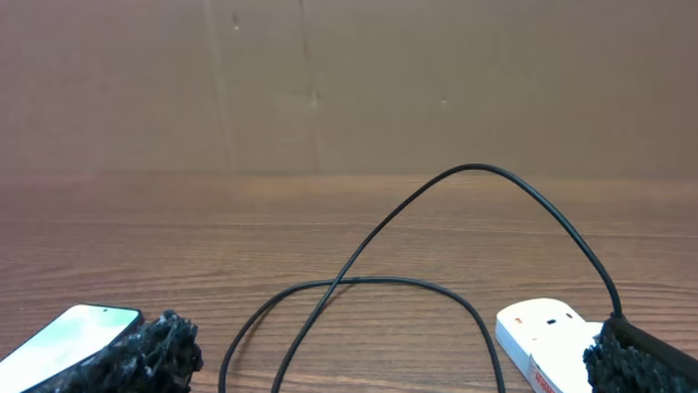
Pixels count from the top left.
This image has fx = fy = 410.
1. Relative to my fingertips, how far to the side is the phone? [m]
Left: 0.265 m
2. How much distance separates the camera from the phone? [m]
0.343 m
